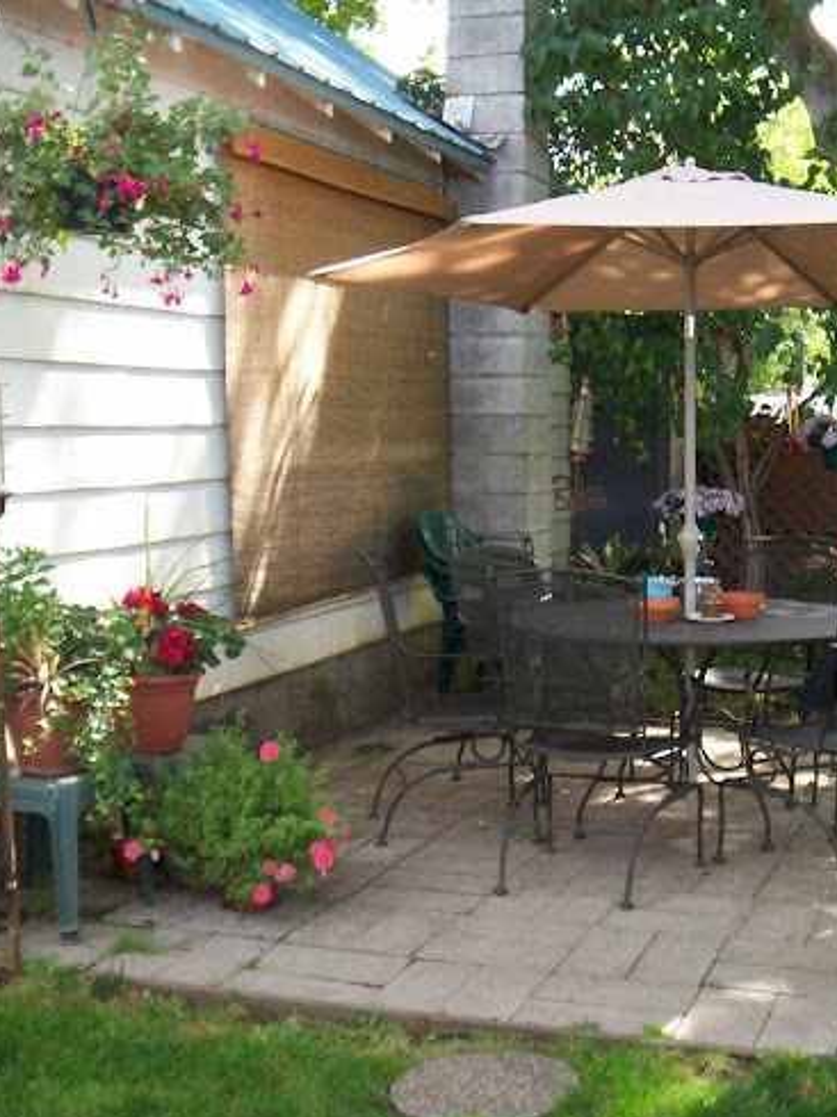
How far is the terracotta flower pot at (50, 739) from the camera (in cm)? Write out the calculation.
Endpoints: (36, 689), (36, 777)
Actual size ≈ 25.6 cm
Size in pixels = 777 − 689 = 88 px
Focal length ≈ 1580 px
Depth = focal length × actual size / size in pixels = 1580 × 25.6 / 88 = 459.6 cm
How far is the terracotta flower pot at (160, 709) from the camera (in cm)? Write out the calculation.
Endpoints: (166, 674), (166, 755)
Actual size ≈ 25.6 cm
Size in pixels = 755 − 674 = 81 px
Depth = focal length × actual size / size in pixels = 1580 × 25.6 / 81 = 499.4 cm
